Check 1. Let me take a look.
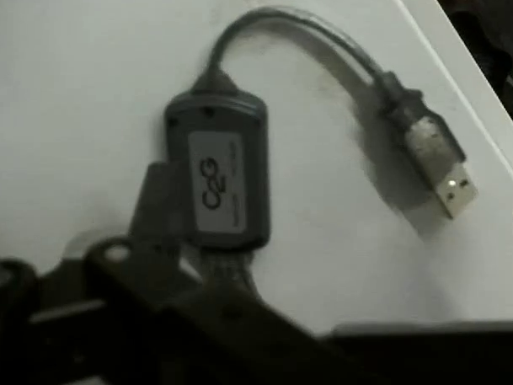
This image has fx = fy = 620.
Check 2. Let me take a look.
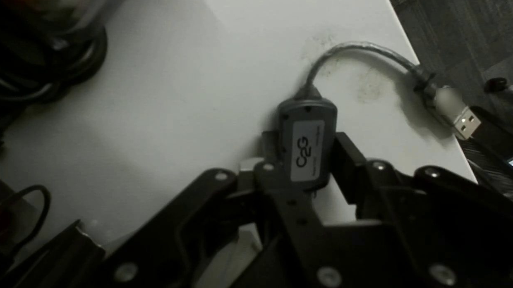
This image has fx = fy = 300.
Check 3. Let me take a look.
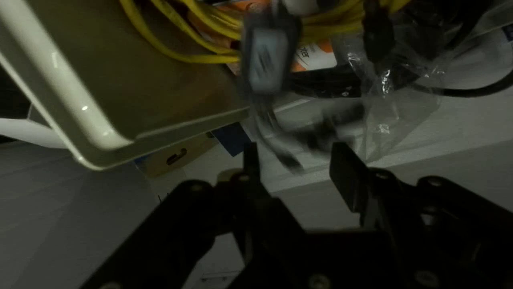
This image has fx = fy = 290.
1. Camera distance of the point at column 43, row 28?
118 mm
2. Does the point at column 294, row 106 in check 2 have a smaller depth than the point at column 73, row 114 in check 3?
Nope
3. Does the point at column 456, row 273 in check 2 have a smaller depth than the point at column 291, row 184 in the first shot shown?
Yep
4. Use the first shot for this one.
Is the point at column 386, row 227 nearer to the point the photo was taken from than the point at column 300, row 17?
Nope
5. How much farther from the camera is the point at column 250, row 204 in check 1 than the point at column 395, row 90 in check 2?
31 mm
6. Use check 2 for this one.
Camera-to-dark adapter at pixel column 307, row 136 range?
154 mm
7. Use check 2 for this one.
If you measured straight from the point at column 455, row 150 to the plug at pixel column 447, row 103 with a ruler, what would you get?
35 mm
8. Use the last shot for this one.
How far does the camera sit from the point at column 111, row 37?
155 mm
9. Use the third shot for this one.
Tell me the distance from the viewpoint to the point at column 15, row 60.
114 mm
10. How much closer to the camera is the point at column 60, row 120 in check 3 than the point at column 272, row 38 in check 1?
65 mm
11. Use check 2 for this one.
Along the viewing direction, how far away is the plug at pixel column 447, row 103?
158 mm
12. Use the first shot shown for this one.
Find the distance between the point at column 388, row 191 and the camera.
205 mm
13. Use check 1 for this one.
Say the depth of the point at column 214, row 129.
188 mm
